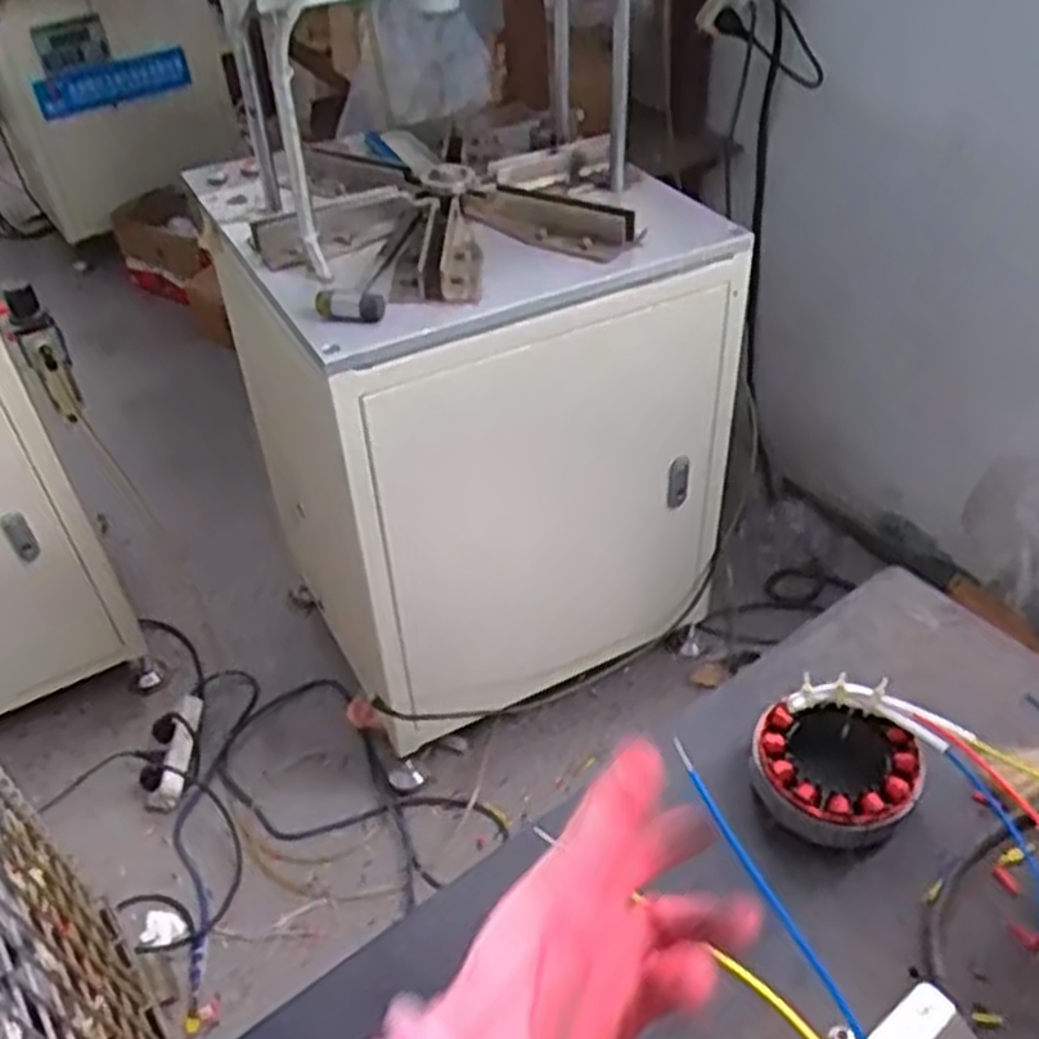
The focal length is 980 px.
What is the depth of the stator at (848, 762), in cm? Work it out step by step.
Edge pixels: (764, 708), (899, 824)
Actual size ~ 9.8 cm
Size in pixels = sqrt((899 - 764)**2 + (824 - 708)**2) = 178 px
Distance = focal length * actual size / size in pixels = 980 * 9.8 / 178 = 54.0 cm
